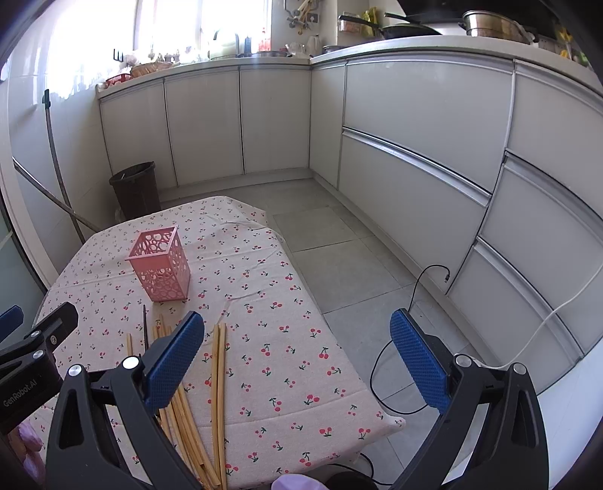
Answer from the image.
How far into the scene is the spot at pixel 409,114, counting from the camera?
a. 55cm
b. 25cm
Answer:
a.
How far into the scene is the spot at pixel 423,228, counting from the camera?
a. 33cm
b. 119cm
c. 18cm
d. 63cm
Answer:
d.
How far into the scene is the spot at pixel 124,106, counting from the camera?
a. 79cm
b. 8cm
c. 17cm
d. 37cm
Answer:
a.
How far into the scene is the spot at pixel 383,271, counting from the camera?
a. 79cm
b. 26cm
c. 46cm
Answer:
a.
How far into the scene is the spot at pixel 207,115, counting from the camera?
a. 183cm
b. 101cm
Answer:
b.
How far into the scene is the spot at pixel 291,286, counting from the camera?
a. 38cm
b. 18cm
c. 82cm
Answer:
a.
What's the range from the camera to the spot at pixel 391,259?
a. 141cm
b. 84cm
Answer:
b.
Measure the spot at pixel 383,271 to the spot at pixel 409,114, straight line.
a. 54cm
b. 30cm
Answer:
a.
